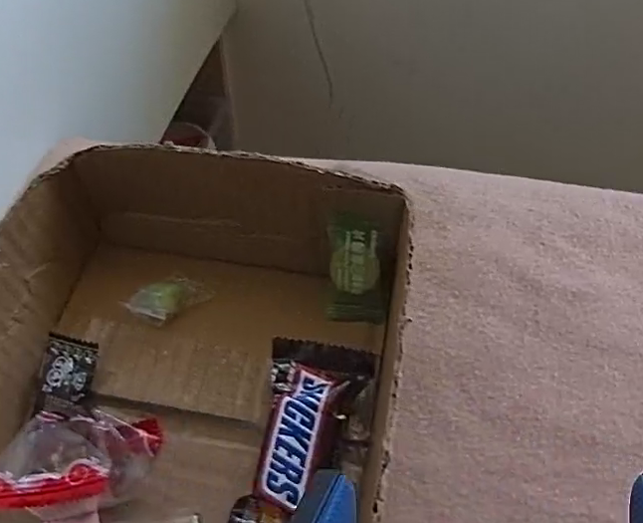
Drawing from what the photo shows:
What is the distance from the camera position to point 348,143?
79.4cm

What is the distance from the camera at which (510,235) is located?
29.2 centimetres

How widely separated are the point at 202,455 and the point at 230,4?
57.1cm

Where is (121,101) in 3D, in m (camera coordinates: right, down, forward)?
(-0.165, -0.127, 0.464)

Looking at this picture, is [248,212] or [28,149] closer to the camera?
[248,212]

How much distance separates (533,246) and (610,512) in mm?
135

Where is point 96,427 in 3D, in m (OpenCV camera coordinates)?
(-0.080, 0.053, 0.196)

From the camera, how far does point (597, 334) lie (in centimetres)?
25.7

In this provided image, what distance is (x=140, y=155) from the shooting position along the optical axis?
256mm

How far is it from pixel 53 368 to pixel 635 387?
0.839ft

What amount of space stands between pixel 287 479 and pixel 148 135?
39.9 cm

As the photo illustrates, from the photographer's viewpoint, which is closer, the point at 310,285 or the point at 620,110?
the point at 310,285

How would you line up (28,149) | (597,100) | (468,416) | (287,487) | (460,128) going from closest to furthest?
(287,487)
(468,416)
(28,149)
(597,100)
(460,128)

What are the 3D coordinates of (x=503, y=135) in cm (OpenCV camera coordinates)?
(22.3, -16.1, 73.8)

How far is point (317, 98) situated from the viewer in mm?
751

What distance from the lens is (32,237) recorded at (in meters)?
0.252

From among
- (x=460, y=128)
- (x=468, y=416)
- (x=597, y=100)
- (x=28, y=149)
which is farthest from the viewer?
(x=460, y=128)

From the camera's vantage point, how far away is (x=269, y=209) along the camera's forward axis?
263 millimetres

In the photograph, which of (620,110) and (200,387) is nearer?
(200,387)

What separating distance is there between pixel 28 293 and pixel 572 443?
0.243 m

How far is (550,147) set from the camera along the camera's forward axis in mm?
738

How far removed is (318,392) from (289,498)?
0.134 feet

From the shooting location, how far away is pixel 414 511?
216 millimetres
